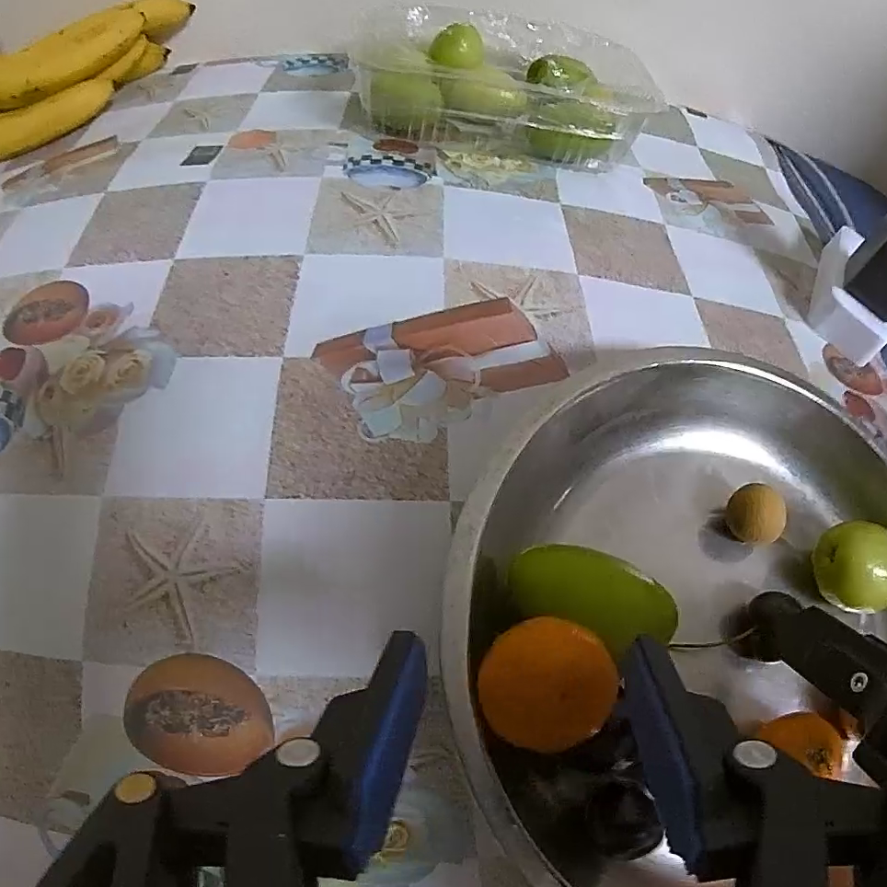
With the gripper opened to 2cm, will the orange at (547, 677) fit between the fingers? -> no
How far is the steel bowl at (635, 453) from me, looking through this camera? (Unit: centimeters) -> roughly 22cm
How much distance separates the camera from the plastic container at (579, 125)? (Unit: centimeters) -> roughly 28cm
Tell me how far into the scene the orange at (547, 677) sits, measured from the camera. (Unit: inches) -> roughly 6in
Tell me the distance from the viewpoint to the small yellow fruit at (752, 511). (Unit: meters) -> roughly 0.21m
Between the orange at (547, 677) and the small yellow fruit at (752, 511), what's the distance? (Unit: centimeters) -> roughly 11cm
